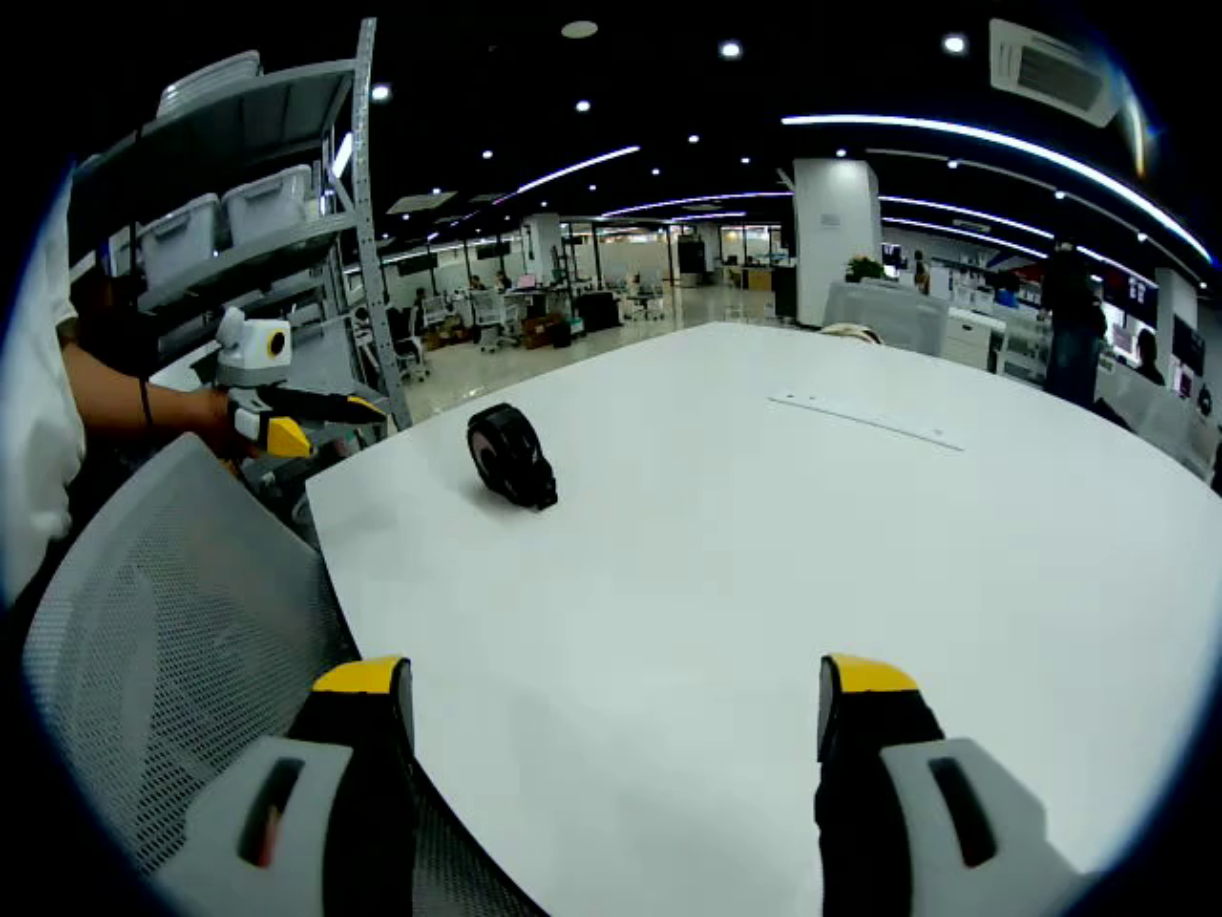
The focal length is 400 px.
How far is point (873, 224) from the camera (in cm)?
366.5
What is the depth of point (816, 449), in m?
0.411
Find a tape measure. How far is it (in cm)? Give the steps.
Pixel: (503, 440)
Opposite edges: (487, 408), (530, 505)
Size in the image = √((530 - 487)² + (505 - 408)²) = 106 px
Physical size ≈ 9.8 cm
Depth = focal length · physical size / size in the image = 400 · 9.8 / 106 = 37.0 cm
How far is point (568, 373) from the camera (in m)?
0.780
